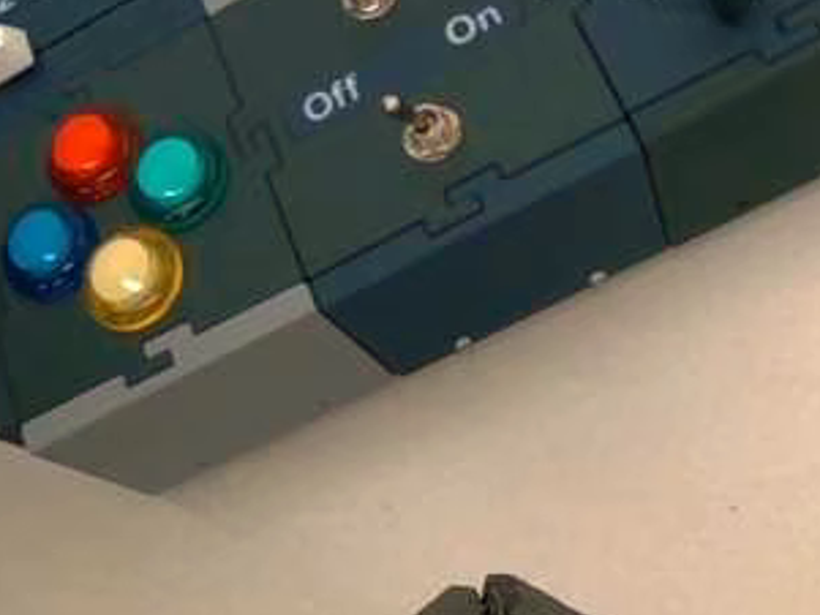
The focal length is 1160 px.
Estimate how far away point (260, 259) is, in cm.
34.4
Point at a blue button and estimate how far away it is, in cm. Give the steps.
Location: (50, 240)
Edge pixels: (31, 294), (62, 207)
Size in the image = √((62 - 31)² + (294 - 207)²) = 92 px
Actual size ≈ 2.9 cm
Distance = focal length × actual size / size in the image = 1160 × 2.9 / 92 = 36.6 cm
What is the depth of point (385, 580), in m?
0.400
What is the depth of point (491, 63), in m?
0.337
